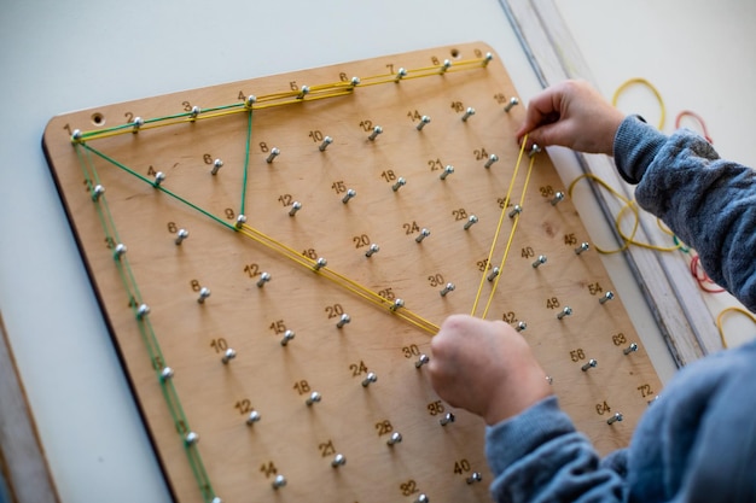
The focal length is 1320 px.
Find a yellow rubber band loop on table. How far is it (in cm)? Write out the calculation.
Position in the image: (618, 218)
Opposite edges: (580, 175), (661, 251)
Apparent size = √((661 - 580)² + (251 - 175)²) = 111 px
True size ≈ 7.1 cm
Distance = focal length · true size / apparent size = 1320 · 7.1 / 111 = 84.4 cm
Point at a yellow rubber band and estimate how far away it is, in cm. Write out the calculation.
Position in the image: (651, 88)
Opposite edges: (622, 83), (666, 110)
Apparent size = √((666 - 622)² + (110 - 83)²) = 52 px
True size ≈ 3.4 cm
Distance = focal length · true size / apparent size = 1320 · 3.4 / 52 = 86.3 cm
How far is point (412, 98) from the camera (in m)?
0.80
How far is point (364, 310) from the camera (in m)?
0.74
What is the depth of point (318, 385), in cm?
71.2
